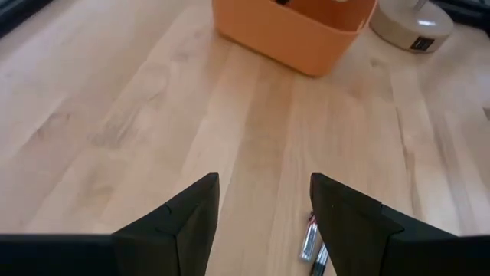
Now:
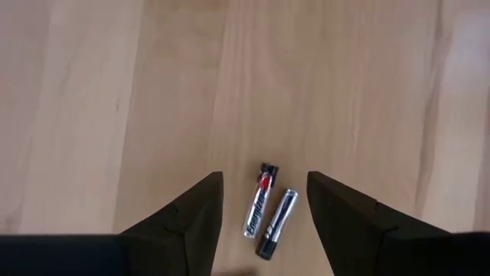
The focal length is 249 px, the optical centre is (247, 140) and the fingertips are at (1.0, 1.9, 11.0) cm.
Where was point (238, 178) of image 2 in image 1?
[295, 225]
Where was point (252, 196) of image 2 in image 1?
[305, 233]
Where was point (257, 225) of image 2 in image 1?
[311, 250]
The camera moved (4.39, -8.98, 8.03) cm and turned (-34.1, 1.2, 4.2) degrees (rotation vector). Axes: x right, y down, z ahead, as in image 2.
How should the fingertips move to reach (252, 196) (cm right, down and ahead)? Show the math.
In image 1: (305, 233)
Lens distortion: small
Without the rotation = (305, 233) rotated by (34.1, -1.2, -4.2) degrees = (299, 76)
Shift in y = 76 − 196 = -120 px
Pixels from centre = 76 − 140 = -64 px
Depth = (focal length × move down − pixels from centre × move ahead) / shift = (249 × (-8.98) − (-64) × 8.03) / (-120) = (-2236.02 − (-513.92)) / (-120) = -1722.1 / (-120) = 14.4 cm
Right of the camera = (x − centre x) × depth / focal length = (252 − 247) × 14.4 / 249 = 0.3 cm
Down from the camera = (y − centre y) × depth / focal length = (196 − 140) × 14.4 / 249 = 3.2 cm
From the fingertips = (right, down, depth) − fingertips = (0.3, 3.2, 14.4) − (1.0, 1.9, 11.0) = (-0.7, 1.3, 3.4) cm
Would closing now pinch that exact spot? no
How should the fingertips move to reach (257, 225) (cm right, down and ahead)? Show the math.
In image 1: (311, 250)
Lens distortion: small
Without the rotation = (311, 250) rotated by (34.1, -1.2, -4.2) degrees = (303, 90)
Shift in y = 90 − 225 = -135 px
Pixels from centre = 90 − 140 = -50 px
Depth = (focal length × move down − pixels from centre × move ahead) / shift = (249 × (-8.98) − (-50) × 8.03) / (-135) = (-2236.02 − (-401.5)) / (-135) = -1834.52 / (-135) = 13.6 cm
Right of the camera = (x − centre x) × depth / focal length = (257 − 247) × 13.6 / 249 = 0.5 cm
Down from the camera = (y − centre y) × depth / focal length = (225 − 140) × 13.6 / 249 = 4.6 cm
From the fingertips = (right, down, depth) − fingertips = (0.5, 4.6, 13.6) − (1.0, 1.9, 11.0) = (-0.5, 2.7, 2.6) cm
Would closing now pinch that exact spot? no
